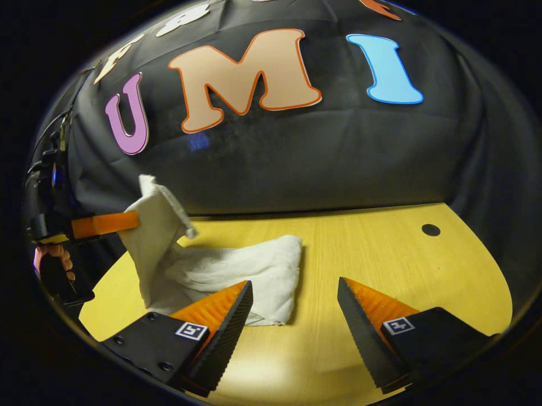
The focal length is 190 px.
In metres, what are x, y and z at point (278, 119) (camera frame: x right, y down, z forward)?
(0.012, -0.217, 0.375)

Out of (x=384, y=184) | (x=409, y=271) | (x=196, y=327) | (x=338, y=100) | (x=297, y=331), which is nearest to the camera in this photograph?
(x=196, y=327)

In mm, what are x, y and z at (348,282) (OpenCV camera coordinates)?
(61, 74, 125)

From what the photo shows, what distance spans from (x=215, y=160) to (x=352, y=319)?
0.482m

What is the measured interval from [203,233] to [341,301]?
0.511m

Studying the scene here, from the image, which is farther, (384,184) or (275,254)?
(384,184)

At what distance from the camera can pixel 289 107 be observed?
0.357 m

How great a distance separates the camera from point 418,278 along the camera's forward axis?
0.788 feet

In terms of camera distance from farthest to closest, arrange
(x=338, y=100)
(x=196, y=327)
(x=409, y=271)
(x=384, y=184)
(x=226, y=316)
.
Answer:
(x=384, y=184)
(x=338, y=100)
(x=409, y=271)
(x=226, y=316)
(x=196, y=327)

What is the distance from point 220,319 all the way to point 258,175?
40.8 centimetres

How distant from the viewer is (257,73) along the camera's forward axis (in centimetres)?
32.0

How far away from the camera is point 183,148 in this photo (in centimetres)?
46.0

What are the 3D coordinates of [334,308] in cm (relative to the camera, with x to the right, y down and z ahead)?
(10.3, 20.5, 24.7)

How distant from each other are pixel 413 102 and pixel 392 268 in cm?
45.3

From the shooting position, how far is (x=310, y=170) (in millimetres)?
422

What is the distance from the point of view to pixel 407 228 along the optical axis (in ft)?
1.265

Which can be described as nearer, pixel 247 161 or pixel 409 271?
pixel 409 271

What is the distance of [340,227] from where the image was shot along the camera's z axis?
45.8 centimetres

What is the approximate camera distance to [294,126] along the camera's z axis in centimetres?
37.6

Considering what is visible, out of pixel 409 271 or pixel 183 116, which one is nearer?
pixel 409 271

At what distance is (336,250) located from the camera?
1.256 feet

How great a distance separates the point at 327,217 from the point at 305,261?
19.2 cm

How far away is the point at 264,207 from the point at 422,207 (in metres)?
0.512
